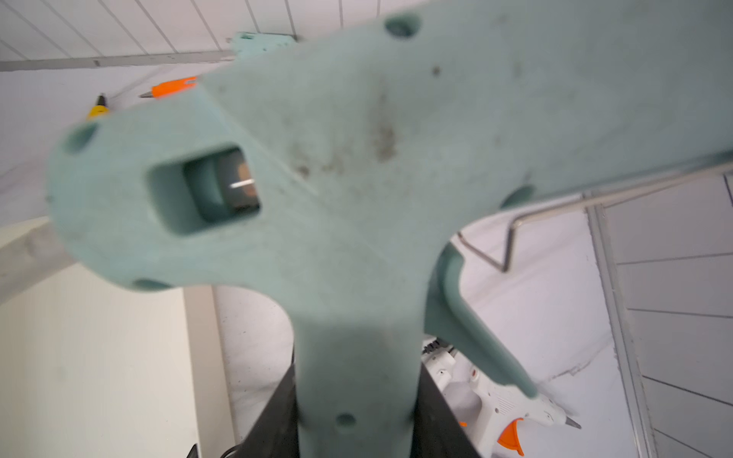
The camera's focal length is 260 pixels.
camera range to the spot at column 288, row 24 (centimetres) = 40
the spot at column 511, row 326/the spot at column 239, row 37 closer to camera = spot at column 511, row 326
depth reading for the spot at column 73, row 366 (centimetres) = 32
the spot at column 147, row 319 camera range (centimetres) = 33
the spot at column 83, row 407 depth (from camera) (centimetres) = 31
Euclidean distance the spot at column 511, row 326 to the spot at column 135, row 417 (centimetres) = 47
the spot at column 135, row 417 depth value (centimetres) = 31
